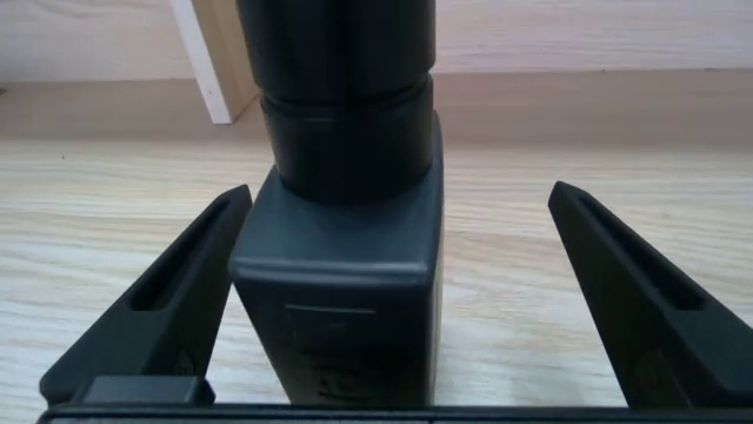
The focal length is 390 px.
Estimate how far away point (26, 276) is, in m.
0.202
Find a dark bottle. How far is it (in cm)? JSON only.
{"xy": [335, 259], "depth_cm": 6.1}
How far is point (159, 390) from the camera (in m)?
0.060
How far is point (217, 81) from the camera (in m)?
0.305
